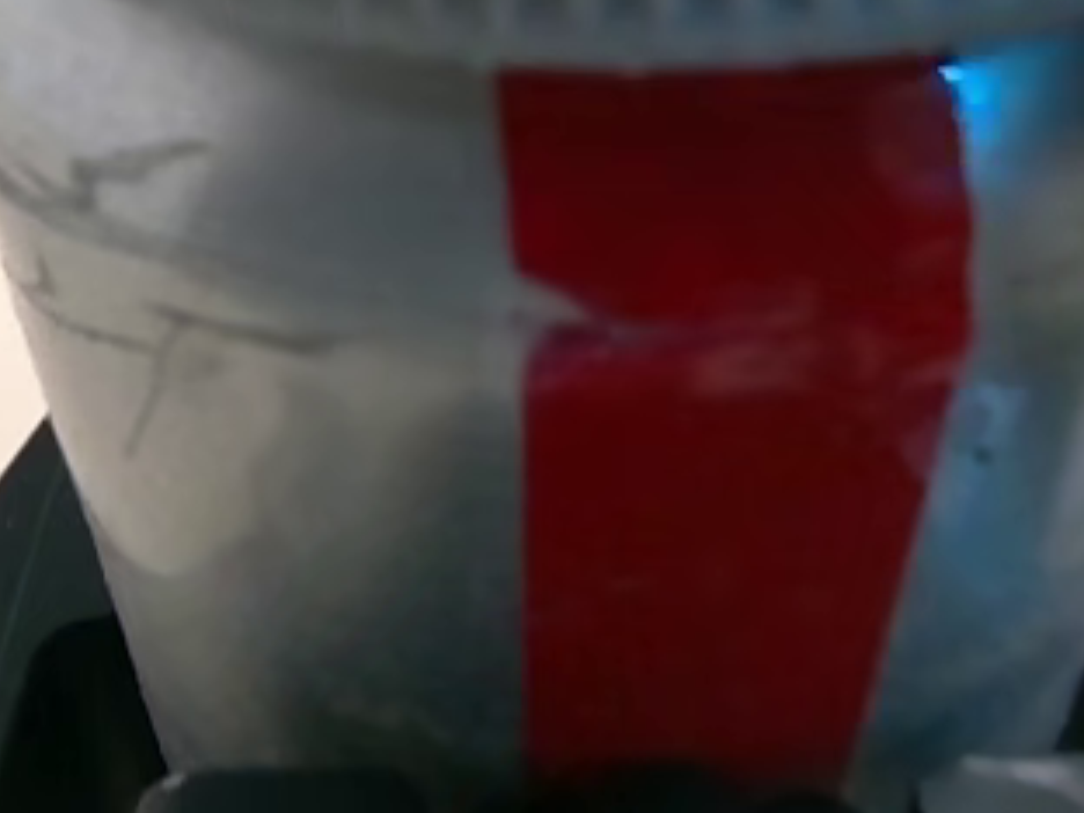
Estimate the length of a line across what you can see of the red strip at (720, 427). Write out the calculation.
Real size ≈ 1.7 cm
Opposite edges: (524, 433), (938, 421)
Size in the image = √((938 − 524)² + (433 − 421)²) = 414 px
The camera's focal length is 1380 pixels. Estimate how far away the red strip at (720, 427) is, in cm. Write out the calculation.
Distance = focal length × real size / size in the image = 1380 × 1.7 / 414 = 5.7 cm
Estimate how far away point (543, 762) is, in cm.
6.6
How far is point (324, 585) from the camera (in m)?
0.064
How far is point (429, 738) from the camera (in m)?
0.066
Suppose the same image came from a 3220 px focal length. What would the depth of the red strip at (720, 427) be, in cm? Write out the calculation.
Distance = focal length × real size / size in the image = 3220 × 1.7 / 414 = 13.2 cm
